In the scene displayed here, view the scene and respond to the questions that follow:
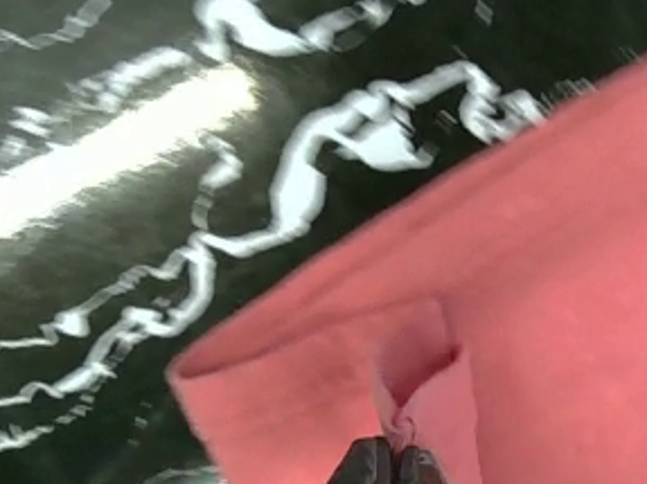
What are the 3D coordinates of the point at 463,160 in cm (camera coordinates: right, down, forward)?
(3.9, -2.2, 24.6)

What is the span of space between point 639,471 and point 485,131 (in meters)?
0.112

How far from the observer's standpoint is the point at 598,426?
25.1 cm

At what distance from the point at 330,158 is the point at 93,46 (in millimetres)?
67

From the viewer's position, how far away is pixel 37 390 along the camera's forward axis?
24.6cm

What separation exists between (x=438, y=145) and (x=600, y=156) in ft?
0.152

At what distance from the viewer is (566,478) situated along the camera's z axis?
252mm

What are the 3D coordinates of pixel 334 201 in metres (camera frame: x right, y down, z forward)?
(0.004, -0.011, 0.245)

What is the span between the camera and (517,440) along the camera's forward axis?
250mm

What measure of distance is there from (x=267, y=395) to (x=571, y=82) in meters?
0.121

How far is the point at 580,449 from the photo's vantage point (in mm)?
251

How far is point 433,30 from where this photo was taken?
0.243 m

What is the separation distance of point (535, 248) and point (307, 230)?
0.064 meters

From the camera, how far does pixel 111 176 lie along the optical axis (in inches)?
9.56

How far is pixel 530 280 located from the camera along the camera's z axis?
0.813 feet

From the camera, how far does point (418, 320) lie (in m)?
0.245

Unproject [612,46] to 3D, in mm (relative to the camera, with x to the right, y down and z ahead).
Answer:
(80, -54, 245)

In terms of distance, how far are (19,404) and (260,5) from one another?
12.6 cm
